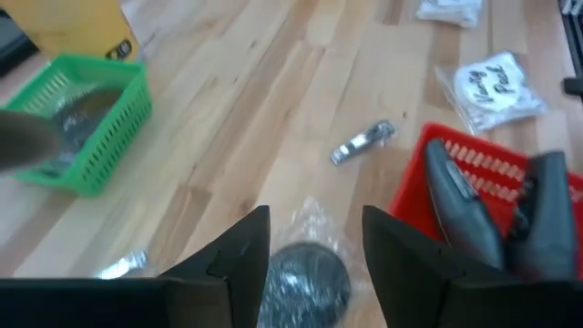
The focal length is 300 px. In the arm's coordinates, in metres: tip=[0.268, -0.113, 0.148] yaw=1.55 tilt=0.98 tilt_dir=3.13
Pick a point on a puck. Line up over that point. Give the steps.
Puck: at (305, 282)
Where the gripper would land: (308, 303)
Error right in the picture ≈ -0.001 m
Error up in the picture ≈ 0.016 m
Picture right, in the arm's axes = (cos(yaw), sin(yaw)) = (cos(1.55), sin(1.55)) = (0.021, 1.000)
Picture up, in the arm's axes = (-sin(yaw), cos(yaw)) = (-1.000, 0.021)
Move = error right × picture right + error up × picture up = -0.001 × (0.021, 1.000) + 0.016 × (-1.000, 0.021) = (-0.016, -0.001) m
Goal = tip + move = (0.268, -0.113) + (-0.016, -0.001) = (0.252, -0.114) m
Distance to move = √((-0.016)² + (-0.001)²) = 0.016 m
Lined up to begin with (within 0.02 m)? 0.016 < 0.02, so yes
